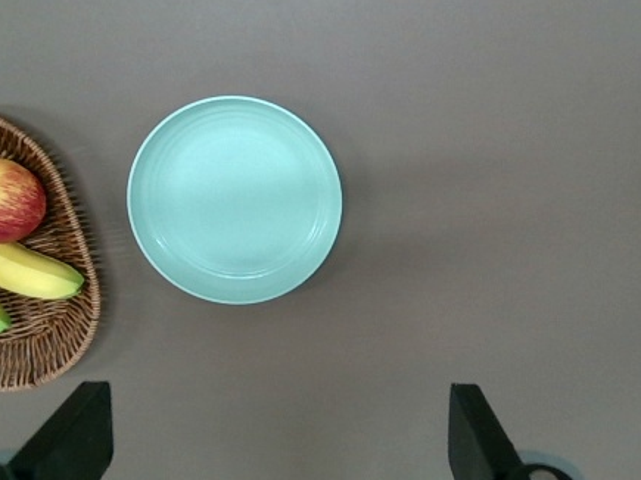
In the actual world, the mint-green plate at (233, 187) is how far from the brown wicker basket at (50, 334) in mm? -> 236 mm
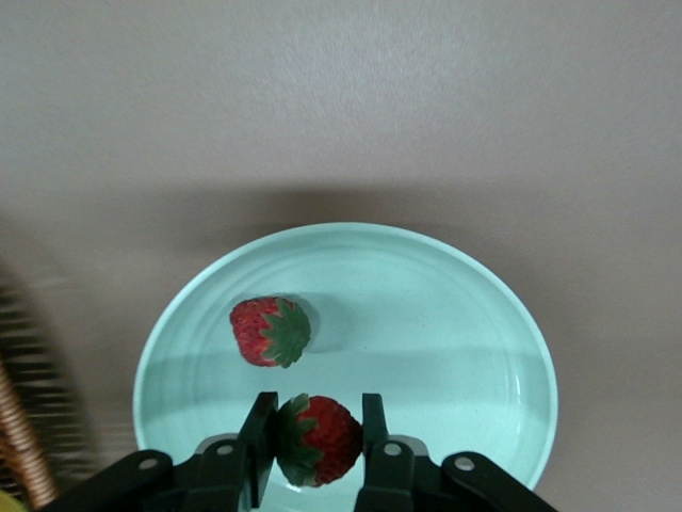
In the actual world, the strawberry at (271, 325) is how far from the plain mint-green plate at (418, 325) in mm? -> 73 mm
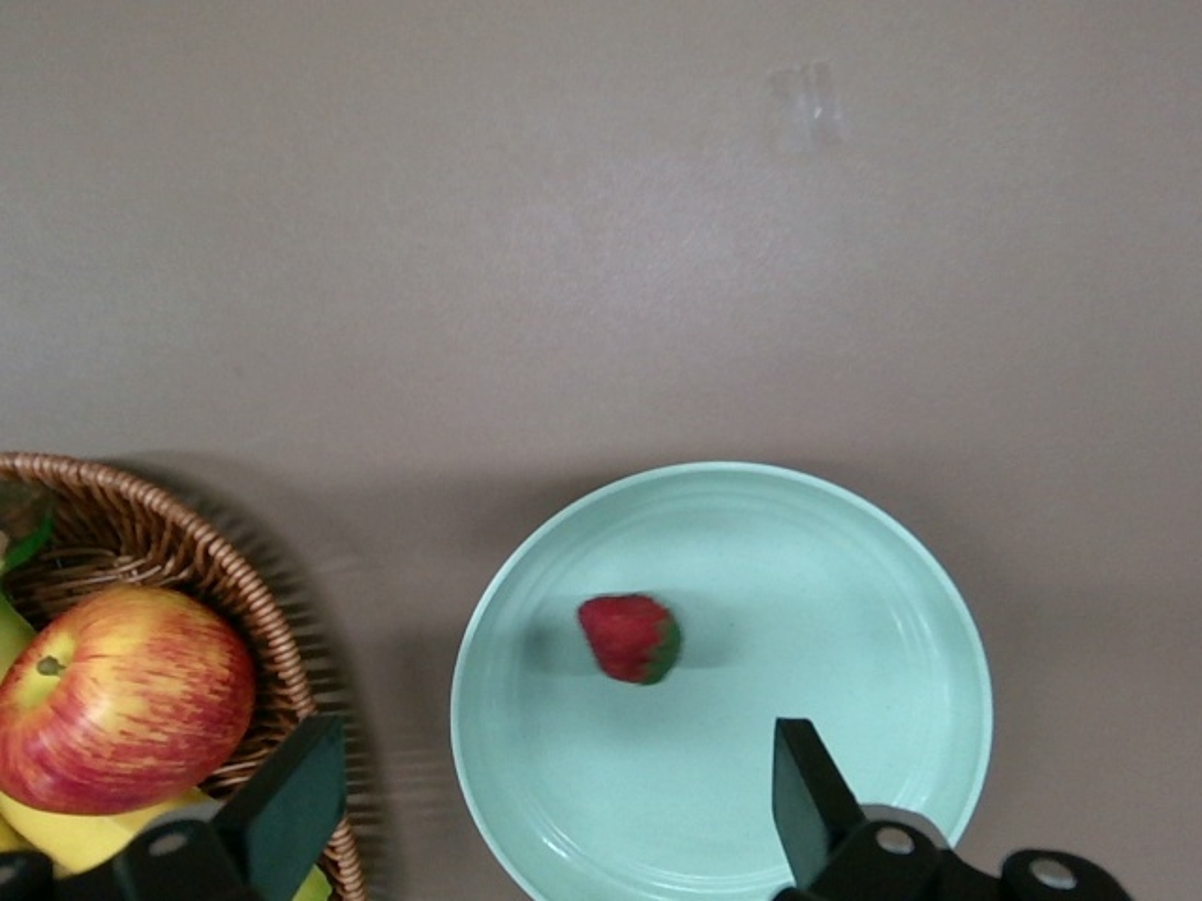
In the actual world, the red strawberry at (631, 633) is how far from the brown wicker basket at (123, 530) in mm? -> 199 mm
